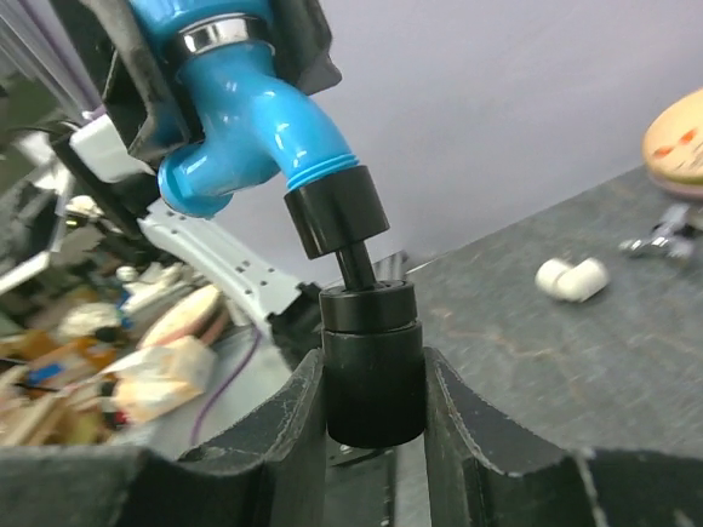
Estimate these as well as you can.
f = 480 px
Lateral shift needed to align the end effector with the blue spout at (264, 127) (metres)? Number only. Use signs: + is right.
-0.027
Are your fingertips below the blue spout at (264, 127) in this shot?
yes
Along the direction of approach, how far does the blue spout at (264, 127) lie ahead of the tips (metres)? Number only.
0.021
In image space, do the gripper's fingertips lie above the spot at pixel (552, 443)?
yes
